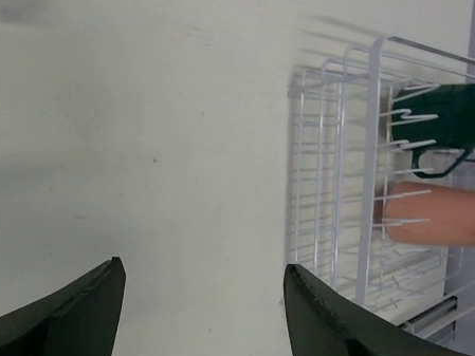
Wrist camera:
Advance the TCP 8in along its approach direction: would it remain short of the green mug seen at [467, 115]? Answer yes or no.
yes
Find: distance between gripper tips and the dish rack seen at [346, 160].
I'd put it at 16.2in.
right of the claw: the green mug seen at [467, 115]? Answer yes or no.
yes
